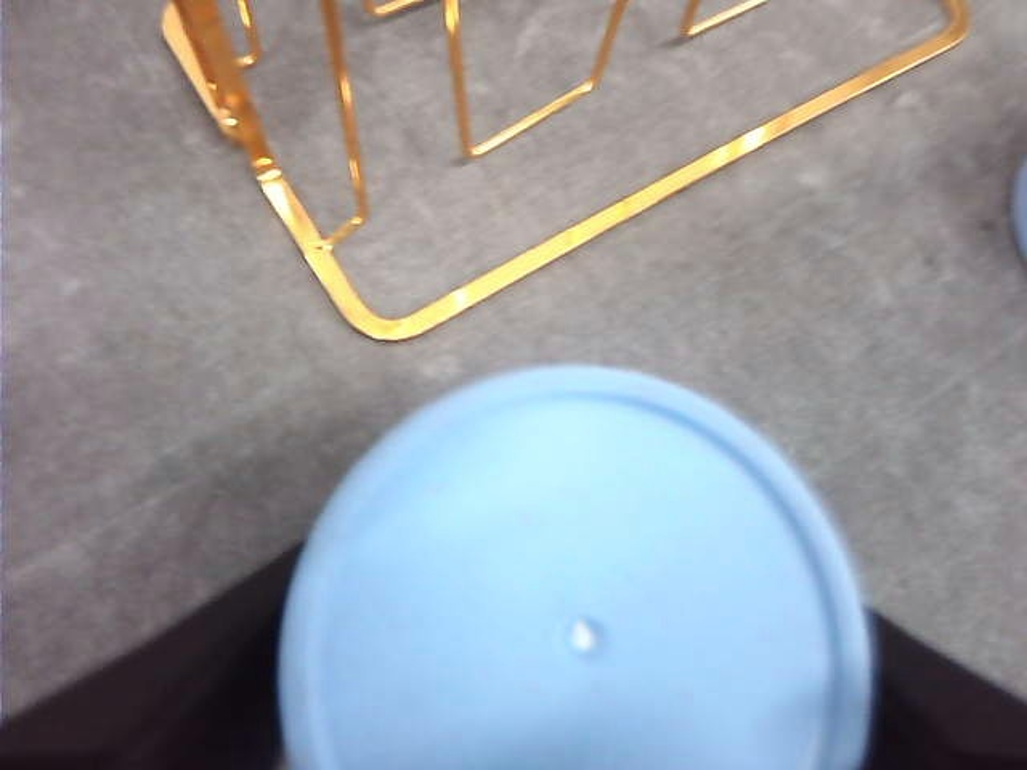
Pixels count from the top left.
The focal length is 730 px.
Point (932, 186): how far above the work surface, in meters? About 0.000 metres
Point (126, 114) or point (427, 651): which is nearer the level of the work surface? Point (126, 114)
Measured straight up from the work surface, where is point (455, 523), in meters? About 0.102 metres
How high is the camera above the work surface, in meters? About 0.181 metres
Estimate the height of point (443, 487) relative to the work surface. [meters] About 0.102 metres
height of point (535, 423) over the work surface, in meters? About 0.103 metres
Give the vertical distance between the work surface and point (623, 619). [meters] About 0.101 metres
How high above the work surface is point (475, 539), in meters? About 0.102 metres
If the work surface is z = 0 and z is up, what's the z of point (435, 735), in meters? About 0.100 metres
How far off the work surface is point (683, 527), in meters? About 0.102 metres
